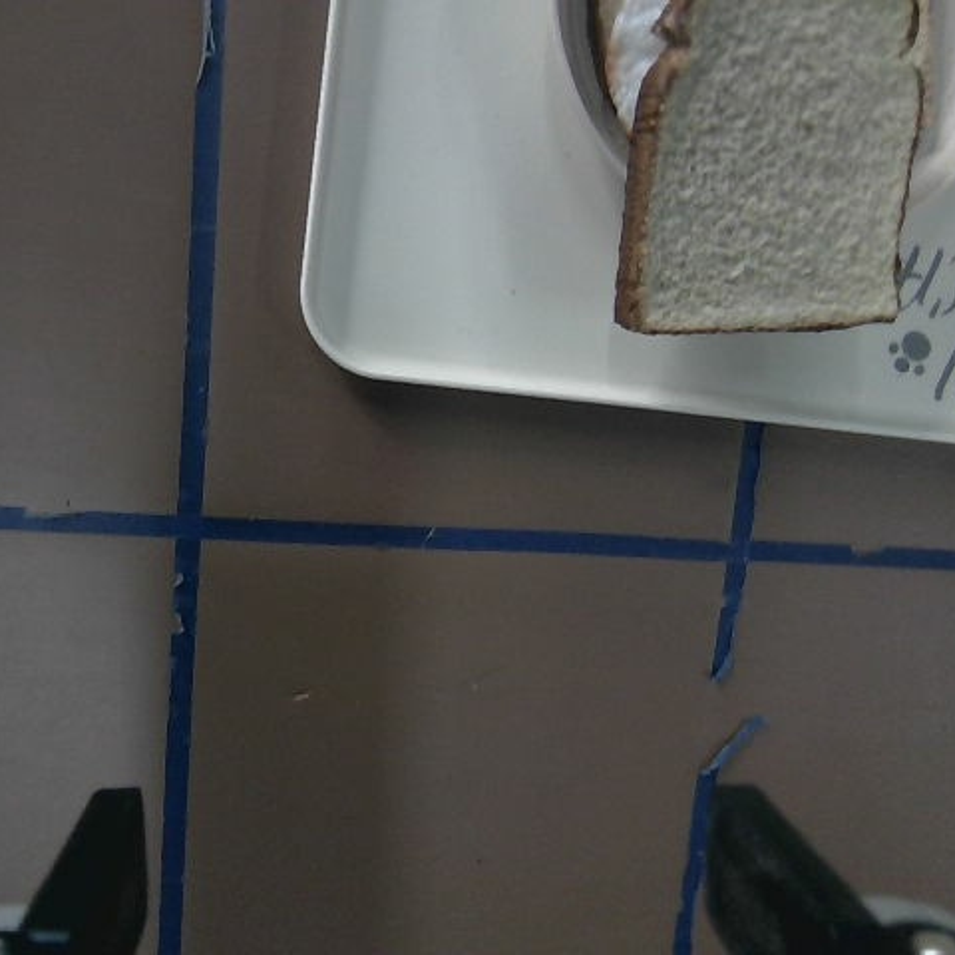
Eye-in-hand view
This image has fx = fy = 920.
**The plate at [466, 197] within 0.1 m of the fingers' ends?**
No.

**How big is the sideways gap from the hand to the bread at [780, 110], and which way? Reply in plain English.**
Roughly 0.117 m right for the bread at [780, 110].

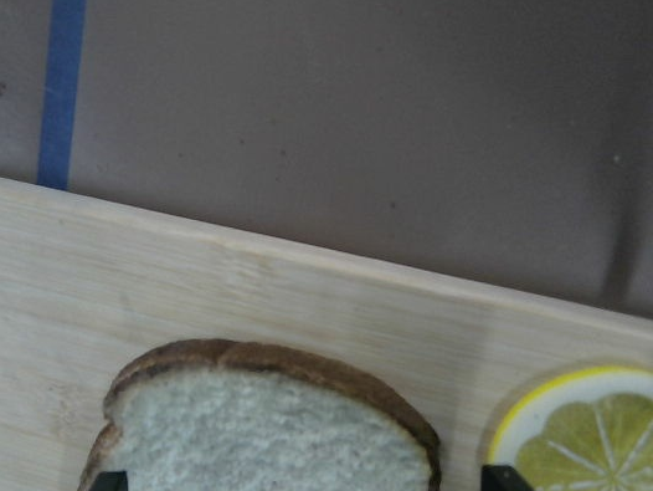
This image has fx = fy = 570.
**The bread within 0.04 m of the fingers' ends?**
Yes.

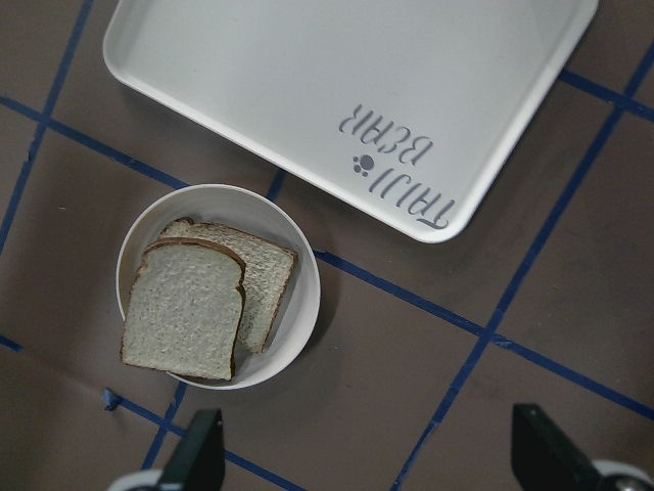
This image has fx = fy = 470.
**The bread at [187, 299] within 0.75 m of the fingers' ends?**
Yes.

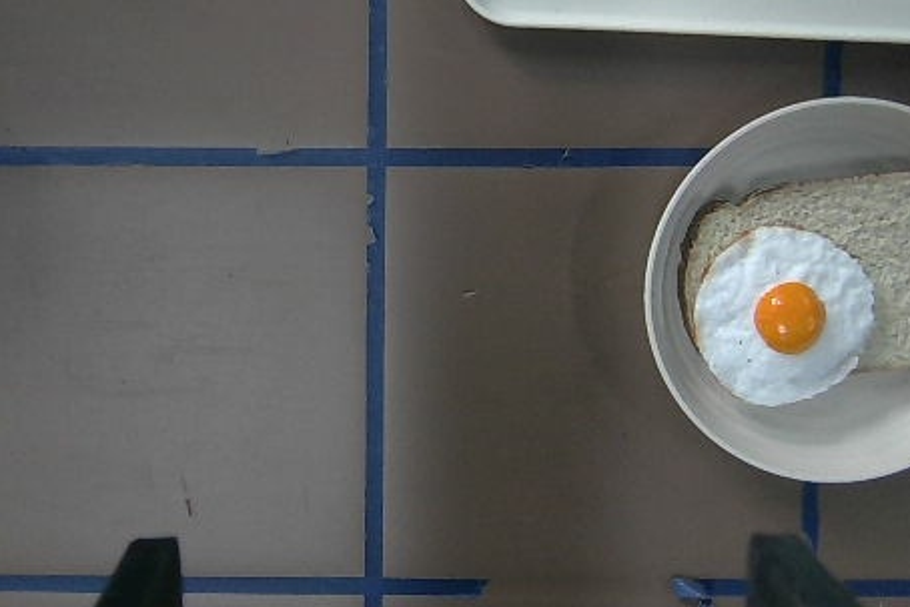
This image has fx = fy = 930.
**The bread within 0.18 m of the fingers' ends?**
No.

